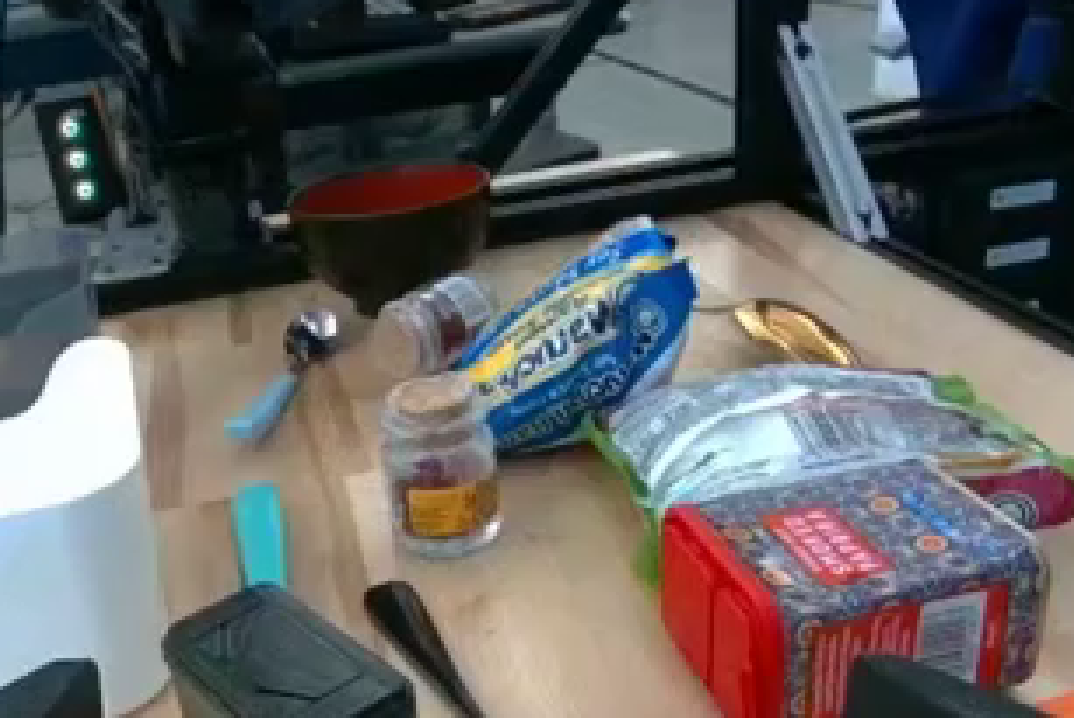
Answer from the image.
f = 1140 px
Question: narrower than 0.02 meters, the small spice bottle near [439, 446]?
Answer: no

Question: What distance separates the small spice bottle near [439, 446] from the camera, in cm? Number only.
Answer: 39.8

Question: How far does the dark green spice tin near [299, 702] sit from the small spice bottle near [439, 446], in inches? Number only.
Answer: 7.4

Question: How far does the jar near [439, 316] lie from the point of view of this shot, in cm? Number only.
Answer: 56.1

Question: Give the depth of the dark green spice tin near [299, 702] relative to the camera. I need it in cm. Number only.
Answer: 22.2

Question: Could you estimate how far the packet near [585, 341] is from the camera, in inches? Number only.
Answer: 17.4

